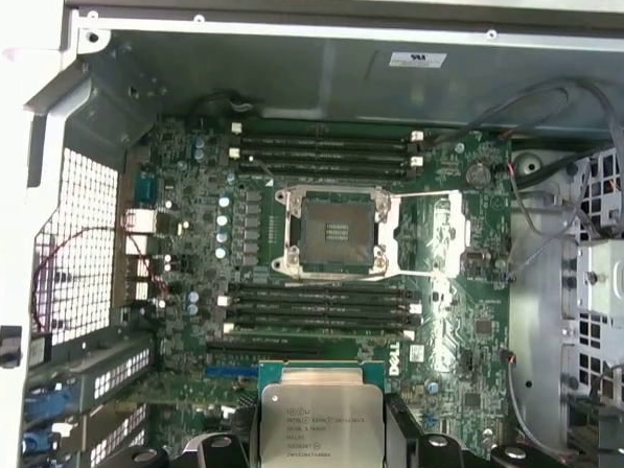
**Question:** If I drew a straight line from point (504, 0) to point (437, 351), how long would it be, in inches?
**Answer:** Approximately 9.7in.

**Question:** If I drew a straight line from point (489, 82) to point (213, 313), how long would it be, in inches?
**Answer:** Approximately 10.1in.

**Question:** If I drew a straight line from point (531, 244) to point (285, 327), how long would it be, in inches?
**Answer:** Approximately 8.6in.

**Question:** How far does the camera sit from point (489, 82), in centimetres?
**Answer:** 25.2cm, roughly.

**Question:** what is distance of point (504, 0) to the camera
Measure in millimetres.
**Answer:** Point (504, 0) sits about 195mm away.

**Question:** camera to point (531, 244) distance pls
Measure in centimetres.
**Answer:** Estimated at 35.3cm.

